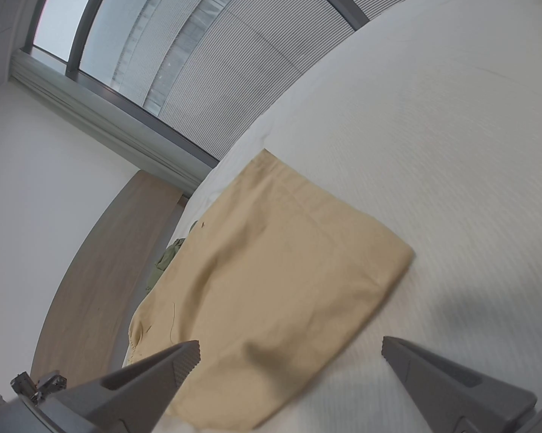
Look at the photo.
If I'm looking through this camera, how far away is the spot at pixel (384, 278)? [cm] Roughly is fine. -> Roughly 8cm from the viewpoint.
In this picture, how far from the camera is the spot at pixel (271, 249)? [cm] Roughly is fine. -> The depth is 15cm.
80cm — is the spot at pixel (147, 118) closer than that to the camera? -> No.
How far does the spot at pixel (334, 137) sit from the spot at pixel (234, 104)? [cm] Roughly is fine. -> My estimate is 135cm.
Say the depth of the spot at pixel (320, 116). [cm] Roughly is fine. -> 29cm.
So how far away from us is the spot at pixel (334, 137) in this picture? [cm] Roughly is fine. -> Somewhere near 21cm.
